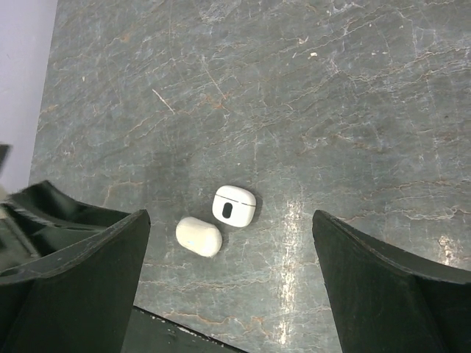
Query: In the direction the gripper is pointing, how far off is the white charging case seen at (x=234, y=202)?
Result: around 113 millimetres
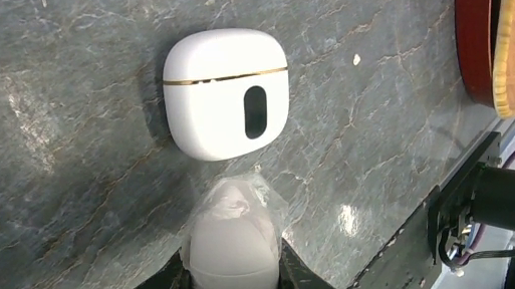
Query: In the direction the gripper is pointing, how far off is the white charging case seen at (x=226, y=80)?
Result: around 31 millimetres
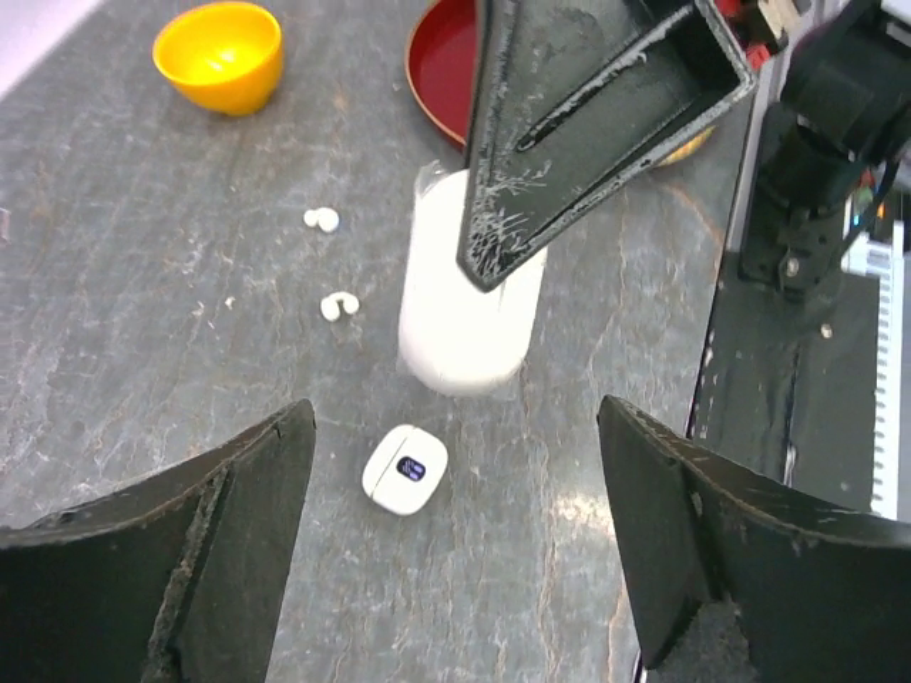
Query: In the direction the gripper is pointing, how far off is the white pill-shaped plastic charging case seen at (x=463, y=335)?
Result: around 21 millimetres
